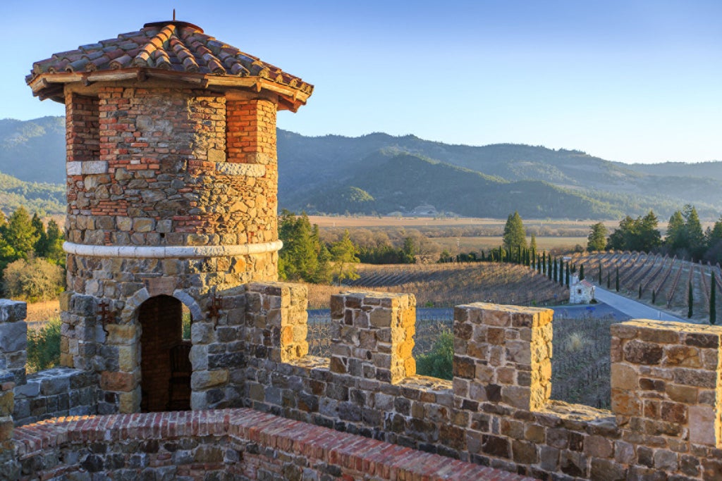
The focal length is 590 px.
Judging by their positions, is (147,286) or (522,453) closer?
(522,453)

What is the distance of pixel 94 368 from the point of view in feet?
26.1

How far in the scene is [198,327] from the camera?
25.7ft

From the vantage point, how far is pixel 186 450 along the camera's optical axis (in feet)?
24.5

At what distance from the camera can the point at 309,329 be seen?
29203mm

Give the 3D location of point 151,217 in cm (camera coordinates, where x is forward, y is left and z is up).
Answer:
(771, 271, 29)

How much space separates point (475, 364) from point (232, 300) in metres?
3.51

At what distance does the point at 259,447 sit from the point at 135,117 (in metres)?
4.47

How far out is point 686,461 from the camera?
16.4ft

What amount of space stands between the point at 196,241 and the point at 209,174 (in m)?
0.91

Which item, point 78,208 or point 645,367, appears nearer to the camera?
point 645,367

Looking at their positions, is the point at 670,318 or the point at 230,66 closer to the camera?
the point at 230,66

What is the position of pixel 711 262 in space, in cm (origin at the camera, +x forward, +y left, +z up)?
(5116, -3021, -188)

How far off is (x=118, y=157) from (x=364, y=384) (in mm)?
4288

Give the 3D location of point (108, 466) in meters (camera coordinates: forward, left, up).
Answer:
(7.25, 3.08, -2.76)

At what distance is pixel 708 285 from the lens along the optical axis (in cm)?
3984

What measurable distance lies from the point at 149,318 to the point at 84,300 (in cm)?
254

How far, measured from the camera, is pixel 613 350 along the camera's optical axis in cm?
539

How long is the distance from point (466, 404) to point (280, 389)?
8.83ft

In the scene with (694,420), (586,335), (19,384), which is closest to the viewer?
(694,420)

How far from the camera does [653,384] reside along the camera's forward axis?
17.1 ft

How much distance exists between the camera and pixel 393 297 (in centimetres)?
678

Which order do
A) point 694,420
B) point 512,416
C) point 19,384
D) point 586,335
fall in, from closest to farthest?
point 694,420 < point 512,416 < point 19,384 < point 586,335
